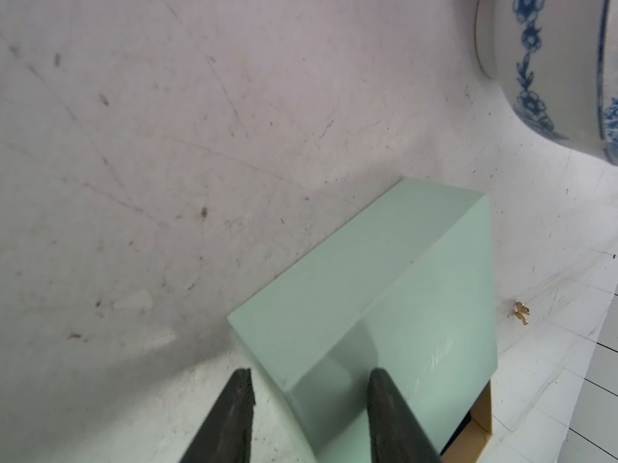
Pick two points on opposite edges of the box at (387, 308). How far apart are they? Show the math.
True size ≈ 9.3 cm
Edge pixels: (338, 229), (461, 425)
Size in pixels = √((461 − 338)² + (425 − 229)²) = 231 px
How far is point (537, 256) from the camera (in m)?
0.263
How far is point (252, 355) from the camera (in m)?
0.089
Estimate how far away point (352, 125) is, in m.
0.115
